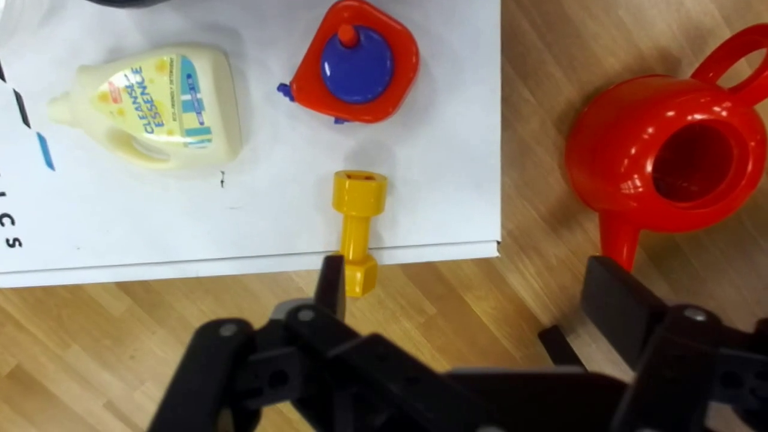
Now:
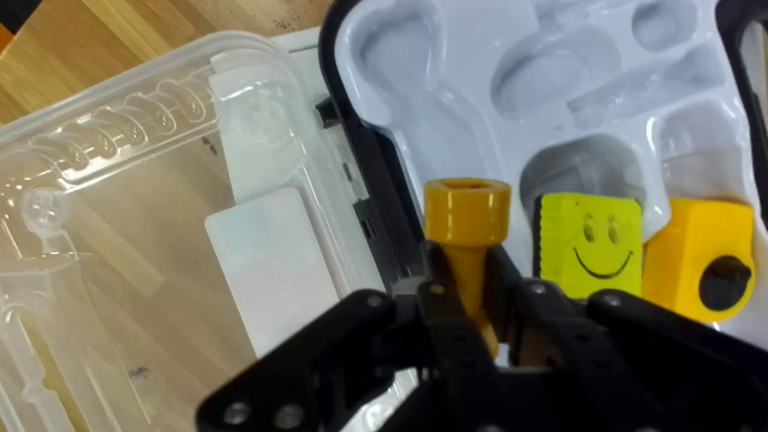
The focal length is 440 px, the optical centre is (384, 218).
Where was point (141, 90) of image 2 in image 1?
out of view
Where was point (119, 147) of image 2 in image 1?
out of view
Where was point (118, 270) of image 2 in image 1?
out of view
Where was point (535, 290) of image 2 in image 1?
on the gripper
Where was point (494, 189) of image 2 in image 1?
moved
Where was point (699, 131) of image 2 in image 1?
out of view
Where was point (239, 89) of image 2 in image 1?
out of view
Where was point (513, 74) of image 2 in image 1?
out of view
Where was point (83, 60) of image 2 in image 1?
out of view
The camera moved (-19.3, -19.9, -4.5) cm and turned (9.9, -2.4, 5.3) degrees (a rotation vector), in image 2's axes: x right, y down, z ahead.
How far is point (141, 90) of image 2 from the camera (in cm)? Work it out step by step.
Match in image 1: out of view, so can't triangulate
Depth by eye ≈ 24.7 cm
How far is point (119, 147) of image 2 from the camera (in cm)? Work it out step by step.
Match in image 1: out of view, so can't triangulate
Depth by eye ≈ 28.2 cm
